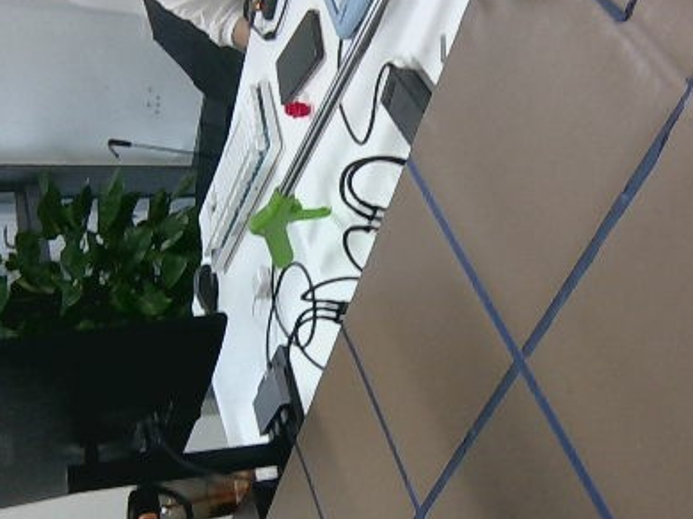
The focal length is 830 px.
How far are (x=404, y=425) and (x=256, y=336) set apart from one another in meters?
0.669

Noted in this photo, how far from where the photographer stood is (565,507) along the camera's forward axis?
57.3 centimetres

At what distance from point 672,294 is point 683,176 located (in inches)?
2.71

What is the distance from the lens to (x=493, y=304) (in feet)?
2.120

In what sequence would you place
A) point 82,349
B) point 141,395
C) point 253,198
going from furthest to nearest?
point 253,198, point 141,395, point 82,349

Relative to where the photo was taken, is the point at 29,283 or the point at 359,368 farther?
the point at 29,283

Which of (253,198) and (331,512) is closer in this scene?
(331,512)

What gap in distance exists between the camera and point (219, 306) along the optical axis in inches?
65.74

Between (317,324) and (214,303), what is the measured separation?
2.075 ft

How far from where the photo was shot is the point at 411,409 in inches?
30.86

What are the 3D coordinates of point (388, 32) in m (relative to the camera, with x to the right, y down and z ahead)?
(0.047, -0.255, 0.935)

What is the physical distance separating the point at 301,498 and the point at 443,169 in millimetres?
560

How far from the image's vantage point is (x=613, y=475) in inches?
20.63

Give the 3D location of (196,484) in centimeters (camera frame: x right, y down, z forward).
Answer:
(-25.5, 38.4, 143.4)

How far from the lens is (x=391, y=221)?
0.802 m

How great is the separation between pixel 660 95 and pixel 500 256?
0.648 feet

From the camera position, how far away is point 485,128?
2.112 feet

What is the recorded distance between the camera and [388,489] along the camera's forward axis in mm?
839

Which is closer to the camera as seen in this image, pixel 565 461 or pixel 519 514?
pixel 565 461

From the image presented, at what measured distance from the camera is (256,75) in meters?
1.378

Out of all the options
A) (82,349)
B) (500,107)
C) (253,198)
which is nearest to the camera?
(500,107)

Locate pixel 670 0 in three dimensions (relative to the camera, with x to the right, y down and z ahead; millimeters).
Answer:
(186, -149, 463)

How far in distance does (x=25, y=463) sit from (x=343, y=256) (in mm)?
558
